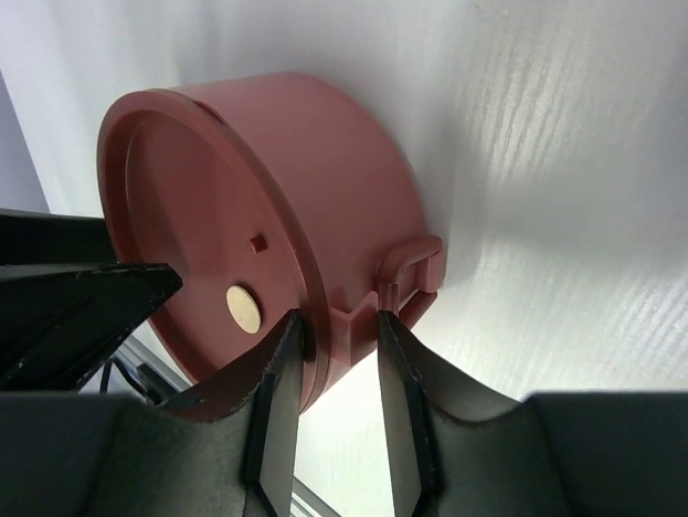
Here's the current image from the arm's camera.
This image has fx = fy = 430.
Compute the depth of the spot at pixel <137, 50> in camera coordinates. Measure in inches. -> 10.3
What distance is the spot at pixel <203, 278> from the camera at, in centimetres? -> 19.5
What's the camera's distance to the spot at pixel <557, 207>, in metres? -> 0.141
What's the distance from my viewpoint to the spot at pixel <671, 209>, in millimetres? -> 121
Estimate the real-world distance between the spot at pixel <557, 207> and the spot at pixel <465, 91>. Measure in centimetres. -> 4.9
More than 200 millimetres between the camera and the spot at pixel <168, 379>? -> yes
